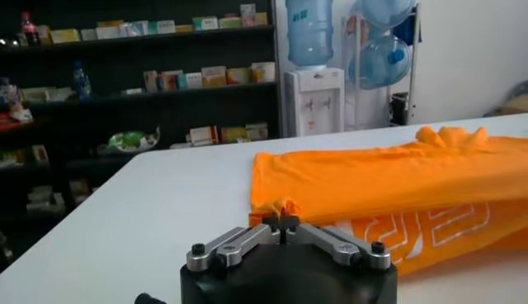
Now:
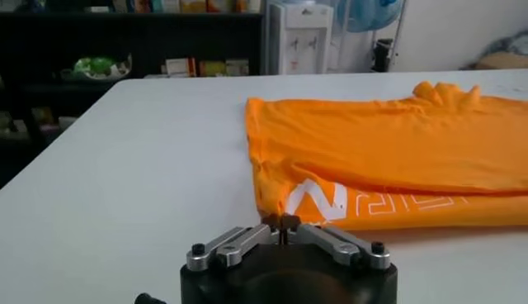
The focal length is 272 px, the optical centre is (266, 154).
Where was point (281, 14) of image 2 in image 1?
[295, 80]
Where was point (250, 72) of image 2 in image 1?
[269, 134]
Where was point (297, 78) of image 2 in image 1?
[307, 139]
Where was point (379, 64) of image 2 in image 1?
[397, 116]
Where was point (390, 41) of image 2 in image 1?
[405, 94]
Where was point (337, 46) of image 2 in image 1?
[352, 104]
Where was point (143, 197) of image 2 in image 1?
[136, 276]
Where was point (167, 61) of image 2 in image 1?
[191, 130]
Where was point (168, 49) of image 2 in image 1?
[193, 120]
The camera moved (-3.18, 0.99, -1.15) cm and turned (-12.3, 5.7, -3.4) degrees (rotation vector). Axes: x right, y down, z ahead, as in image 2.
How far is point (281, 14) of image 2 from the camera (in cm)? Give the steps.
Match in image 1: (295, 80)
Lens distortion: small
Without the rotation = (295, 80) rotated by (12.3, -5.7, 3.4) degrees = (276, 14)
Shift in x = 276 − 281 = -5 px, too small to triangulate
Depth by eye ≈ 140.4 cm
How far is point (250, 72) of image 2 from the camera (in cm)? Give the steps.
Match in image 1: (269, 134)
Lens distortion: small
Without the rotation = (269, 134) rotated by (12.3, -5.7, 3.4) degrees = (244, 73)
Shift in x = 244 − 250 = -6 px, too small to triangulate
Depth by eye ≈ 185.5 cm
